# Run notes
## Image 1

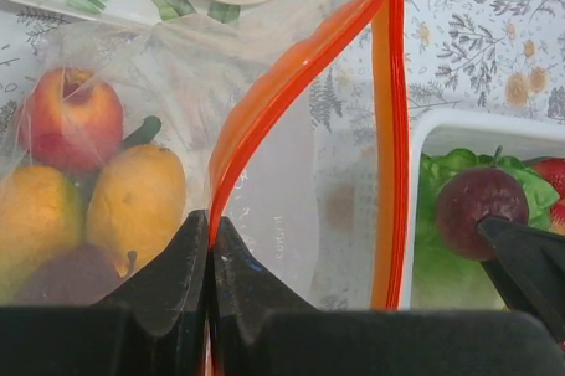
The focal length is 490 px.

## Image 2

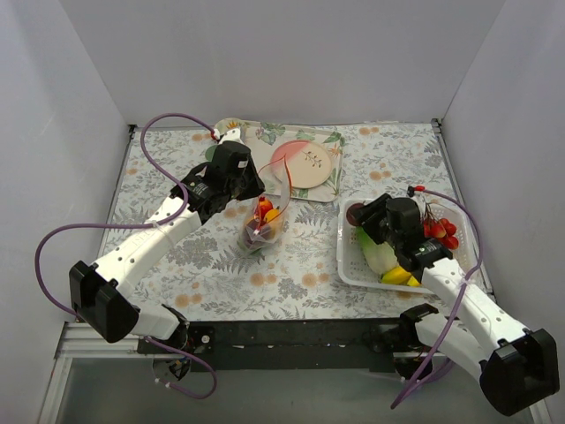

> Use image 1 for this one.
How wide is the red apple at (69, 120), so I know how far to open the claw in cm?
6.2
